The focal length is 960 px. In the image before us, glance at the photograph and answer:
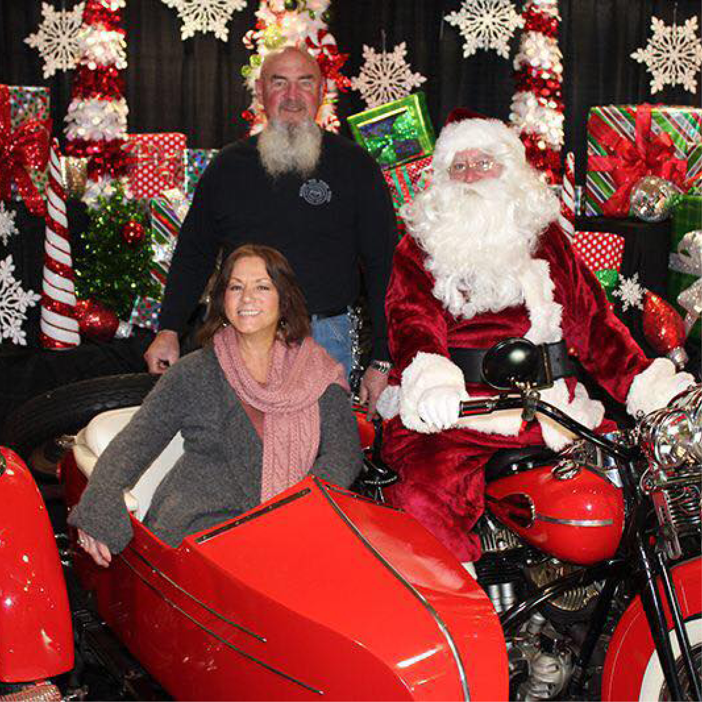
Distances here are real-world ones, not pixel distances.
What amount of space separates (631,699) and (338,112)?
721 centimetres

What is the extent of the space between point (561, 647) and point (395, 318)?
1.09 meters

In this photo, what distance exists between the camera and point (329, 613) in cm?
195

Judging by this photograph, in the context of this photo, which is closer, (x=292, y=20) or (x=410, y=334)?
(x=410, y=334)

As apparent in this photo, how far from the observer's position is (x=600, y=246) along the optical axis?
7359 mm

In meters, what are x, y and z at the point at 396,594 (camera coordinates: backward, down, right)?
(-1.99, 0.50, 0.09)

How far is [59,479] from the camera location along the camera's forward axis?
3.80 m

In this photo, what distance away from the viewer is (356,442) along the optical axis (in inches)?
112

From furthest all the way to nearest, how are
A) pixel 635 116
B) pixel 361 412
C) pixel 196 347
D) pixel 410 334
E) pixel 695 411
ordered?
pixel 635 116
pixel 196 347
pixel 361 412
pixel 410 334
pixel 695 411

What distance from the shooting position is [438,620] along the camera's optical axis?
194 centimetres

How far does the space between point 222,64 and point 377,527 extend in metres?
7.14

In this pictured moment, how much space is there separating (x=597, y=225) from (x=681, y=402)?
20.8 feet

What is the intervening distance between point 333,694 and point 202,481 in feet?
3.15

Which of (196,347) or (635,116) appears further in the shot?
(635,116)

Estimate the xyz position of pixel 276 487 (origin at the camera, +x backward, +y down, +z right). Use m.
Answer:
(-2.71, 0.38, -0.21)

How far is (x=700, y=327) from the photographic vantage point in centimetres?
744

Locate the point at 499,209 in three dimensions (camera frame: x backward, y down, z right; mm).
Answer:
(-3172, -466, 490)

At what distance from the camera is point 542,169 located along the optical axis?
8539 millimetres

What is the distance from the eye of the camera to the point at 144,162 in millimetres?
7500

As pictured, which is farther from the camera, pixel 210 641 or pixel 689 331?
pixel 689 331

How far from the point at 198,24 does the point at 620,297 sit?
4290mm

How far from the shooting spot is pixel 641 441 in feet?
6.65

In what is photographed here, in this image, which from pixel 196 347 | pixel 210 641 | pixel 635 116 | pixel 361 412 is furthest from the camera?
pixel 635 116
